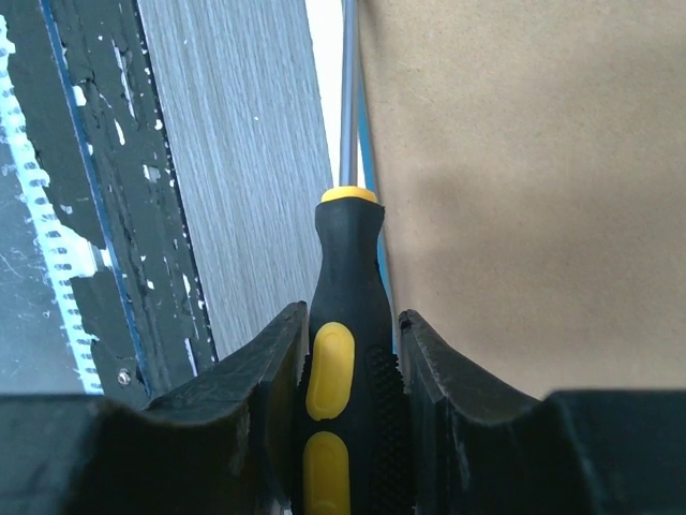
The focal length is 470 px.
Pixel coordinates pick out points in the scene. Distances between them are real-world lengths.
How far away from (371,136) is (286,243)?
73mm

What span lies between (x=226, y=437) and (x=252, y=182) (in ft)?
0.612

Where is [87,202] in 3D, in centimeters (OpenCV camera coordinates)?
(-15.3, -3.3, 28.4)

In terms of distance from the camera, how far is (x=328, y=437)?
101 mm

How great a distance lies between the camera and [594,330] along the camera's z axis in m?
0.176

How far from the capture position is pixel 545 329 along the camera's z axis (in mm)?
184

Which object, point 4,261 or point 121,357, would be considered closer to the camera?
point 121,357

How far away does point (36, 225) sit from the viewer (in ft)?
1.020

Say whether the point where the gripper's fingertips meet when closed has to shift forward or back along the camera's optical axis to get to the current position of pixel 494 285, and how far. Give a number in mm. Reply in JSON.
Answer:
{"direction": "forward", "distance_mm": 38}

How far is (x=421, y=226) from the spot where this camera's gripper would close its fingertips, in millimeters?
63

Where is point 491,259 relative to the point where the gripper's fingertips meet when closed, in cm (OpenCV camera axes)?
(5.7, -1.9, 3.6)

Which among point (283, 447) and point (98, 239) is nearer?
point (283, 447)

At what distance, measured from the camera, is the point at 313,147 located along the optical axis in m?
0.216

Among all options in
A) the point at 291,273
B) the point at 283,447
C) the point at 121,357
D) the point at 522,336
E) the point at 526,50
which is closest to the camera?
the point at 283,447

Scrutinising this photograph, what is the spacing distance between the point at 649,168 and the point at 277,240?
16.4cm

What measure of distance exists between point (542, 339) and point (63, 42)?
291 mm

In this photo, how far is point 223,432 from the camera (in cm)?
6.1

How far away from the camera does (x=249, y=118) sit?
0.227 meters

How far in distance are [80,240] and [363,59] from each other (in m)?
0.217

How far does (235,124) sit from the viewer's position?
231mm

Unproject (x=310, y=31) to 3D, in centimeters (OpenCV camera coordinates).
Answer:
(-1.4, -9.8, 20.3)

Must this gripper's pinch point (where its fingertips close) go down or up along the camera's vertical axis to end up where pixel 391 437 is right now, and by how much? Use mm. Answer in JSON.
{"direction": "down", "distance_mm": 20}

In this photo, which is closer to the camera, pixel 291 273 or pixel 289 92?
pixel 289 92

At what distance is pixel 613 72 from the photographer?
0.152 meters

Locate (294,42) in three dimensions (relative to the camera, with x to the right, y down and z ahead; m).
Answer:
(-0.021, -0.095, 0.207)

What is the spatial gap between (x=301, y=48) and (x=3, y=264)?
27.6 cm

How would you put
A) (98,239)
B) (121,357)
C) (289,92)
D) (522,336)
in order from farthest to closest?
(121,357)
(98,239)
(289,92)
(522,336)
